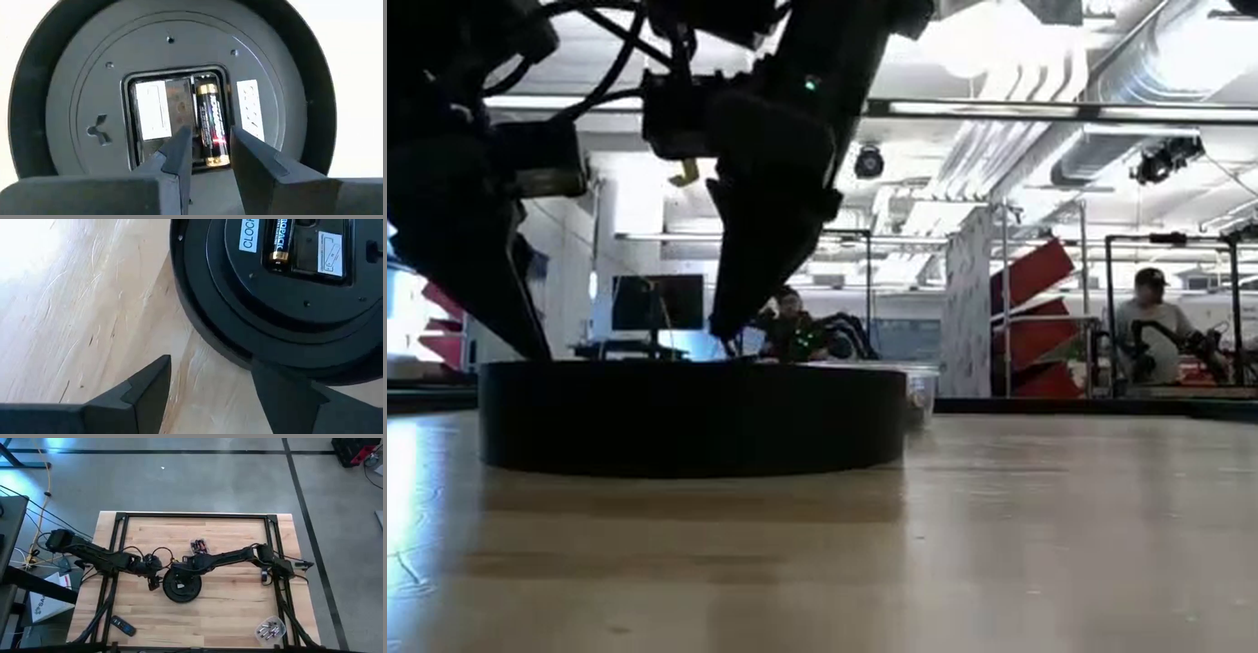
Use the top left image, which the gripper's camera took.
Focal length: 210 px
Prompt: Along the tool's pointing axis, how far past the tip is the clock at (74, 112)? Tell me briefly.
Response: 2.9 centimeters.

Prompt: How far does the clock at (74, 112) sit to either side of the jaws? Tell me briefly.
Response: Estimate: 9.0 centimeters left.

